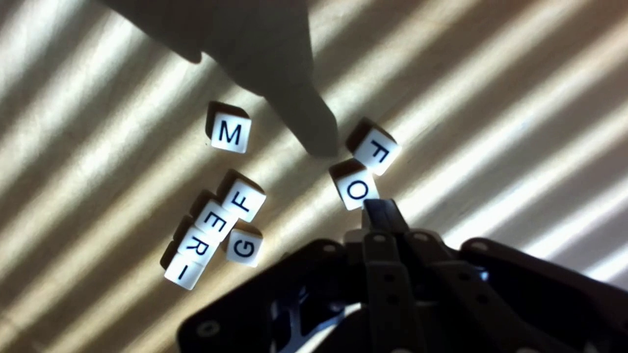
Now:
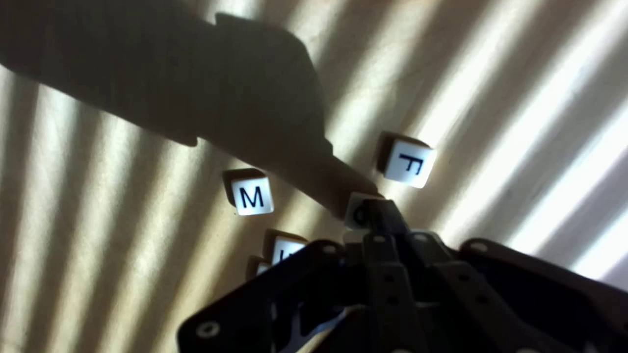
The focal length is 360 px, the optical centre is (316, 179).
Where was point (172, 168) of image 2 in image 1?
[163, 80]
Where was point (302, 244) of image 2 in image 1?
[259, 195]
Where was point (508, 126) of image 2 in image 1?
[460, 149]
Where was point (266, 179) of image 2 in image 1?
[249, 122]
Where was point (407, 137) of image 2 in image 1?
[382, 129]
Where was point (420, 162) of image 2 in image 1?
[386, 152]
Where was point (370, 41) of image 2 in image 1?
[382, 38]
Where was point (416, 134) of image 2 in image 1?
[390, 129]
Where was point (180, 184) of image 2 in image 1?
[164, 98]
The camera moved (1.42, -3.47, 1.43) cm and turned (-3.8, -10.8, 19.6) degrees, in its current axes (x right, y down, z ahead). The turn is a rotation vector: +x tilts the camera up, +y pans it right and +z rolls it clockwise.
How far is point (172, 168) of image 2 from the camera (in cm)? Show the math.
In image 1: (163, 80)
Lens distortion: small
Without the rotation = (163, 80) rotated by (3.8, 10.8, -19.6) degrees = (209, 105)
Disparity in y = 105 - 168 = -63 px
Pixels from centre = 105 - 179 = -74 px
Depth = (focal length * move down - pixels from centre * move ahead) / disparity = (360 * (-3.47) - (-74) * 1.43) / (-63) = (-1249.2 - (-105.82)) / (-63) = -1143.38 / (-63) = 18.1 cm
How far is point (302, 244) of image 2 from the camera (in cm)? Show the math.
In image 1: (259, 195)
Lens distortion: small
Without the rotation = (259, 195) rotated by (3.8, 10.8, -19.6) degrees = (331, 178)
Disparity in y = 178 - 244 = -66 px
Pixels from centre = 178 - 179 = -1 px
Depth = (focal length * move down - pixels from centre * move ahead) / disparity = (360 * (-3.47) - (-1) * 1.43) / (-66) = (-1249.2 - (-1.43)) / (-66) = -1247.77 / (-66) = 18.9 cm
